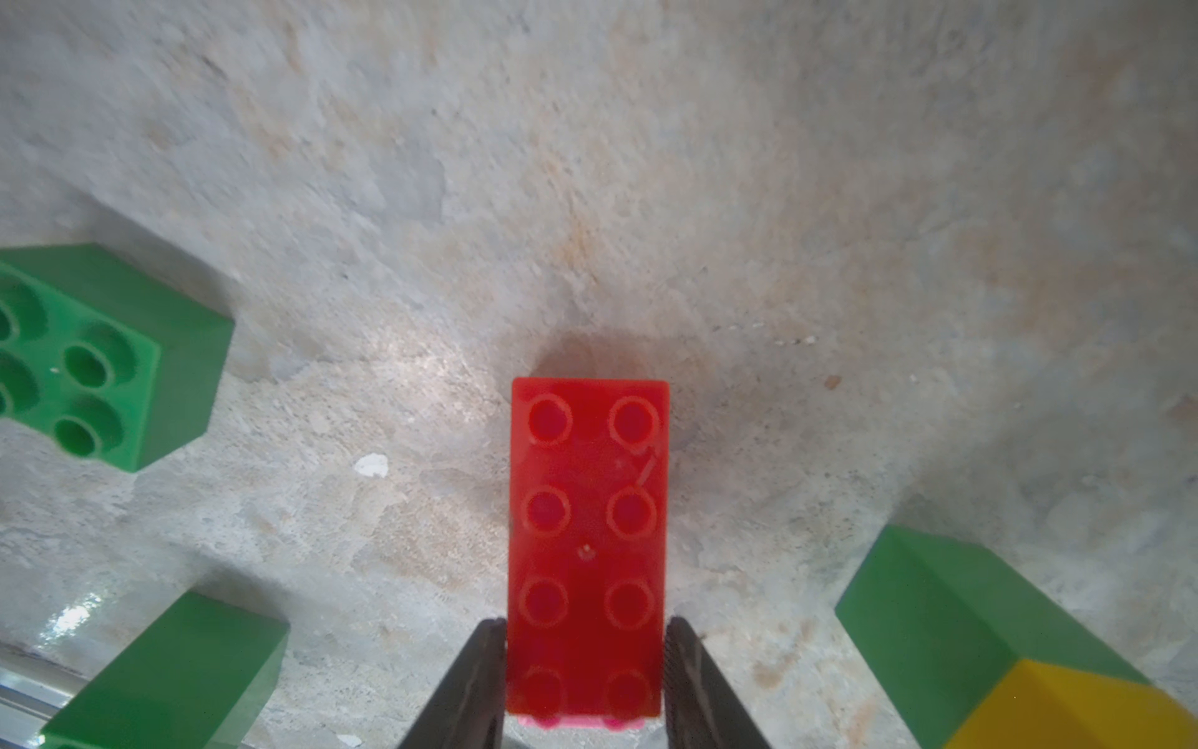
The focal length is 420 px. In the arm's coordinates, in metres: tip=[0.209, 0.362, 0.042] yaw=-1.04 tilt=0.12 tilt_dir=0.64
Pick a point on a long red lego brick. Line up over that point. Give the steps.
Long red lego brick: pixel (586, 518)
Where the gripper would land: (584, 635)
Offset right in the picture ≈ 0.000 m
Offset up in the picture ≈ 0.029 m
Picture right, in the arm's axes = (cos(yaw), sin(yaw)) = (cos(-1.04), sin(-1.04)) = (0.506, -0.862)
Picture up, in the arm's axes = (-sin(yaw), cos(yaw)) = (0.862, 0.506)
Move = offset right × picture right + offset up × picture up = 0.000 × (0.506, -0.862) + 0.029 × (0.862, 0.506) = (0.025, 0.015) m
New position = tip + move = (0.209, 0.362) + (0.025, 0.015) = (0.234, 0.377) m
Distance to move = √(0.025² + 0.015²) = 0.029 m
Lined up to begin with (within 0.02 m)? 0.029 ≥ 0.02, so no
